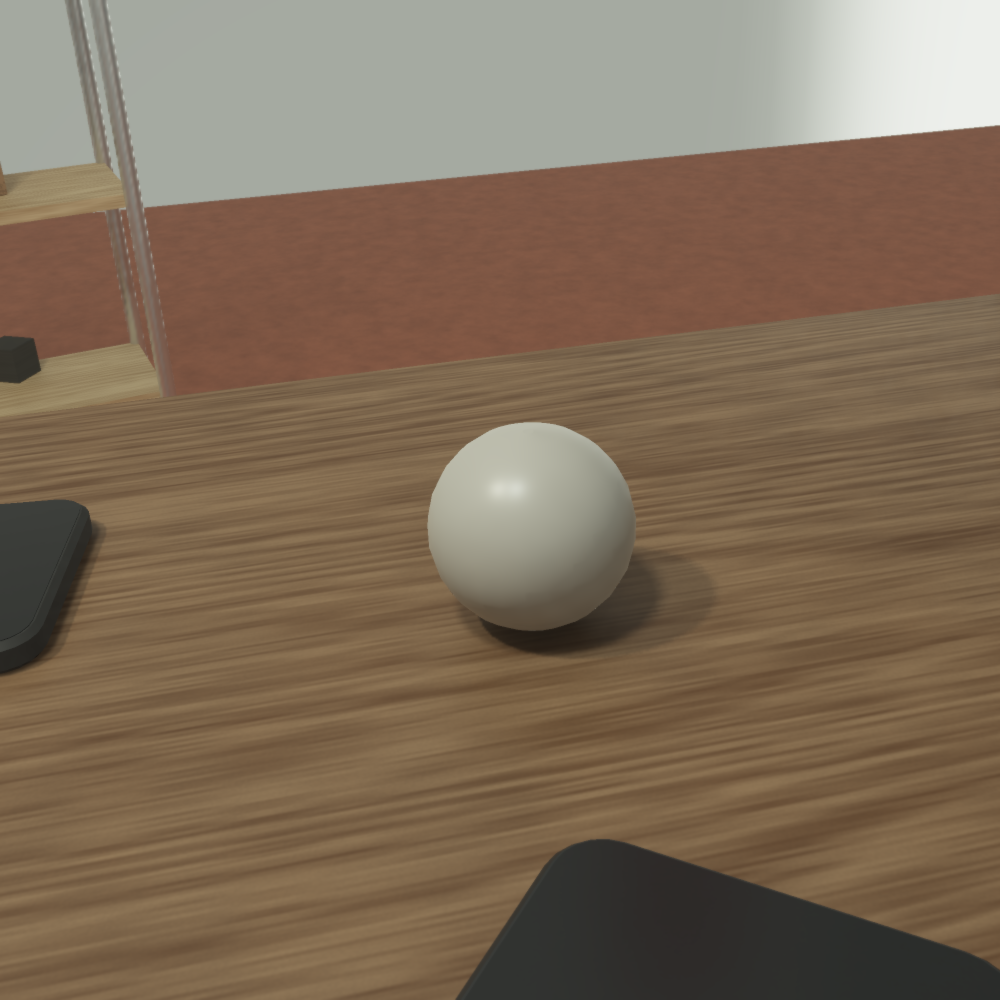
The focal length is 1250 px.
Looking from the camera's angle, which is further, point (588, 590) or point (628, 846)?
point (588, 590)

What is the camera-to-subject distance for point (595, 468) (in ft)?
0.880

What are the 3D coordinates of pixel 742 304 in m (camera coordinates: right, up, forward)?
(0.640, 0.516, 3.289)

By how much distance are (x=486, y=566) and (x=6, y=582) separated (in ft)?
0.403

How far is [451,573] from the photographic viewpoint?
0.271 m

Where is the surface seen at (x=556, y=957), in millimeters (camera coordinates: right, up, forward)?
(9, -71, 192)

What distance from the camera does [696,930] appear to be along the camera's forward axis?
19.6cm

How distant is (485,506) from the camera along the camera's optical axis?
262 mm

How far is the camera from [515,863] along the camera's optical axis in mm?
222

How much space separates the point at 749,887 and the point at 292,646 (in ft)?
0.409

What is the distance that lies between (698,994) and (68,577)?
19.4 centimetres

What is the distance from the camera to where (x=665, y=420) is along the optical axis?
15.32 inches

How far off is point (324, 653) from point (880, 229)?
3.873 m

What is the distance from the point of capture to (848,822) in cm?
22.7

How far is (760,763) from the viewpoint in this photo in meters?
0.243

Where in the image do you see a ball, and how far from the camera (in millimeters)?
(531, 526), 259 millimeters

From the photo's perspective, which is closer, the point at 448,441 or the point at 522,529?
the point at 522,529

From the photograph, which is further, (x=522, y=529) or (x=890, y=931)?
(x=522, y=529)
